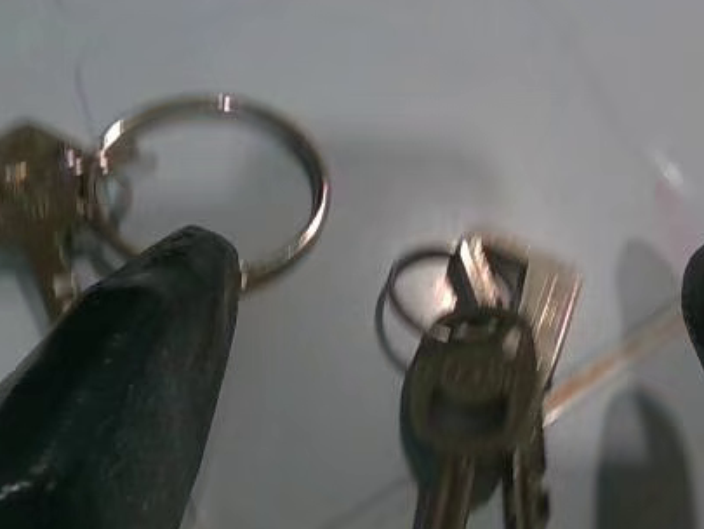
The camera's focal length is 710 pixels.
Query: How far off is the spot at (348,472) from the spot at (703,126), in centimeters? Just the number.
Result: 10.3
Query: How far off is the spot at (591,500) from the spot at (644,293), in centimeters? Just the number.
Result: 3.5
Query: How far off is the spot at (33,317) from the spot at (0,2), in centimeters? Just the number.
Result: 6.5
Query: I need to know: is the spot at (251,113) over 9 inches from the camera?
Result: No.
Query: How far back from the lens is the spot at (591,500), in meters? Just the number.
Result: 0.107
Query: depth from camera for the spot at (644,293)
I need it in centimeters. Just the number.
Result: 11.8
